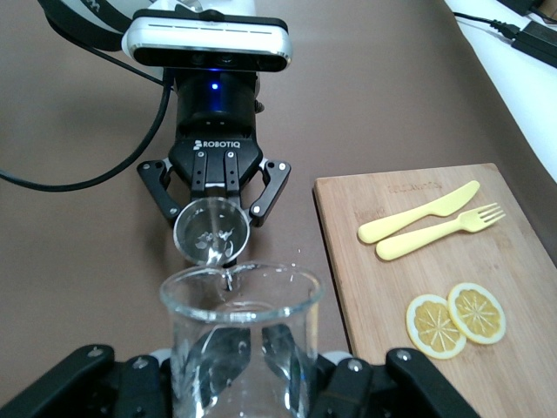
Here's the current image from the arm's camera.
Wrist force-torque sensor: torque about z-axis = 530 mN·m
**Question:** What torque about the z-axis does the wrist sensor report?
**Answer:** 530 mN·m

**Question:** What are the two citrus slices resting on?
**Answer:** The cutting board

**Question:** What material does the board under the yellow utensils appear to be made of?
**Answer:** Wood

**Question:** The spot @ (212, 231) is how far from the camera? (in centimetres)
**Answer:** around 22.3 cm

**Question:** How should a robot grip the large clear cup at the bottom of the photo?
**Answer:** Gently, keeping it upright

